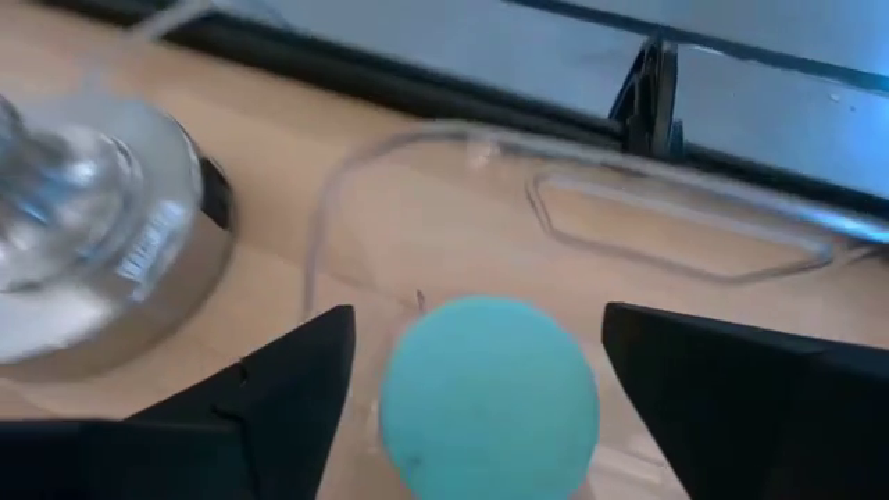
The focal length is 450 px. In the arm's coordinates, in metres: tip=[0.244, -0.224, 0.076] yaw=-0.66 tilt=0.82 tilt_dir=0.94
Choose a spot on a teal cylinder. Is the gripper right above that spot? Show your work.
Teal cylinder: at (489, 397)
Going straight down, the gripper lands at: (486, 325)
Error right in the image ~ -0.002 m
Error up in the image ~ -0.019 m
Image right, in the arm's axes = (cos(yaw), sin(yaw)) = (cos(-0.66), sin(-0.66)) = (0.790, -0.613)
Image up, in the arm's axes = (-sin(yaw), cos(yaw)) = (0.613, 0.790)
Move = error right * image right + error up * image up = -0.002 * (0.790, -0.613) + (-0.019) * (0.613, 0.790) = (-0.013, -0.014) m
Goal = tip + move = (0.244, -0.224) + (-0.013, -0.014) = (0.231, -0.238) m
Distance to move = sqrt((-0.013)**2 + (-0.014)**2) = 0.019 m
Lined up (within 0.02 m)? 0.019 < 0.02, so yes
